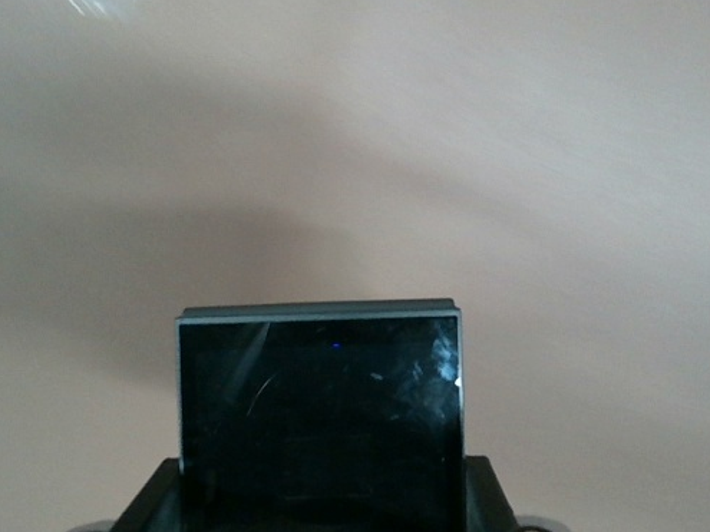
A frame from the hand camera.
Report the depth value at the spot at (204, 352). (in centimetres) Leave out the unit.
13.8
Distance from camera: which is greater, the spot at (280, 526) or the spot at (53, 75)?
spot at (53, 75)
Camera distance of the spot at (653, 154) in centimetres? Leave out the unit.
24.7
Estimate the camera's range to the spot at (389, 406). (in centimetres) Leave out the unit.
13.8
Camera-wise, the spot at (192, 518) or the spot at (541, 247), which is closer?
spot at (192, 518)
